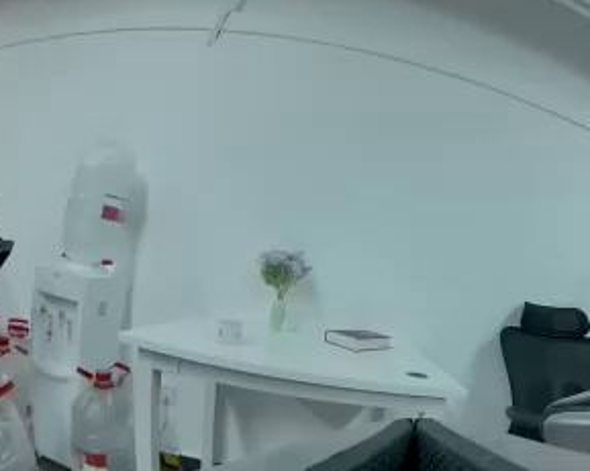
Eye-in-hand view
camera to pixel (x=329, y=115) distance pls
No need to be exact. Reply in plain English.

I'd estimate 5 ft.

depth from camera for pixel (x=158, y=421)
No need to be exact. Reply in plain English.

Around 3 ft.

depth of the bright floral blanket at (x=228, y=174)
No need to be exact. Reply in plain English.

I'd need a view that shows the bright floral blanket, and this one doesn't.

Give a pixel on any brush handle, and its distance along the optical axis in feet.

I can't find the brush handle in this picture.

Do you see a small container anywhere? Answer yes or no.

Yes

